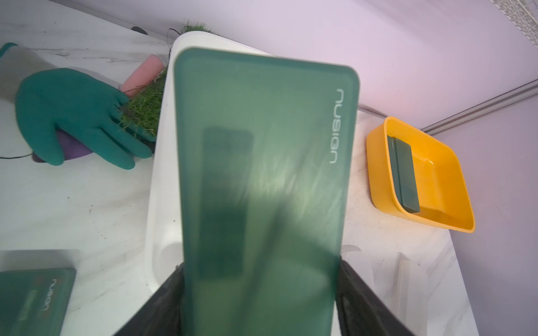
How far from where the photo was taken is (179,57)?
64 mm

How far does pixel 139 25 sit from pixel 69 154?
27.5 cm

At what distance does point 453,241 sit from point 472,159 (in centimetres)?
26.4

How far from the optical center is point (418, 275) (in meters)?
0.450

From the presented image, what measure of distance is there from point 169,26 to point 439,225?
75.2 centimetres

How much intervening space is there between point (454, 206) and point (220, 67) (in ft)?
2.620

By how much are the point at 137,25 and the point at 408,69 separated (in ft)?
2.034

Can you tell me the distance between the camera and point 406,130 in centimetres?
52.6

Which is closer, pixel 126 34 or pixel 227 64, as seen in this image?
pixel 227 64

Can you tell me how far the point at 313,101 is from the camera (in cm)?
7.2

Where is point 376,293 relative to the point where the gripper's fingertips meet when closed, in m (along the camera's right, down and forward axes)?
(0.243, 0.210, 0.314)

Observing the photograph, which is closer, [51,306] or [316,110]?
[316,110]

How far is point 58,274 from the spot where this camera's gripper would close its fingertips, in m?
0.266

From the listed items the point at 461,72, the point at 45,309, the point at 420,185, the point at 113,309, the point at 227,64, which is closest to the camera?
the point at 227,64

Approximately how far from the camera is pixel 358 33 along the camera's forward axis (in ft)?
1.277

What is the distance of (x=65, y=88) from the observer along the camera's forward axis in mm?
261

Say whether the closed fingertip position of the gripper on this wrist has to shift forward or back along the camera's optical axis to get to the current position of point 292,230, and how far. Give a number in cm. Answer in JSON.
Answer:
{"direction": "back", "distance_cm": 1.8}

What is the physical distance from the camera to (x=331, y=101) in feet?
0.238

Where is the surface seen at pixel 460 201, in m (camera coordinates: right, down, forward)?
(0.589, 0.101, 0.567)

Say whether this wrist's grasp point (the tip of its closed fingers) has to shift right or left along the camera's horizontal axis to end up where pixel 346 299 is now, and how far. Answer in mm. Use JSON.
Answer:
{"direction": "right", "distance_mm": 35}

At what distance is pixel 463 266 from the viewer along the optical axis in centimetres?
60.6

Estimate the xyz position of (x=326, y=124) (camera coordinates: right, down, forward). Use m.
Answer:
(0.024, -0.015, 0.073)

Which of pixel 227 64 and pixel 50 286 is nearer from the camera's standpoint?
pixel 227 64

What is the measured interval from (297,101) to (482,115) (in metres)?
0.866

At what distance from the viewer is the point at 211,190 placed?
70 mm

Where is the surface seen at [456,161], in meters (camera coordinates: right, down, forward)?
(0.600, -0.011, 0.590)

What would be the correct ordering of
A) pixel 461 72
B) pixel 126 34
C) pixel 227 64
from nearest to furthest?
pixel 227 64 < pixel 126 34 < pixel 461 72
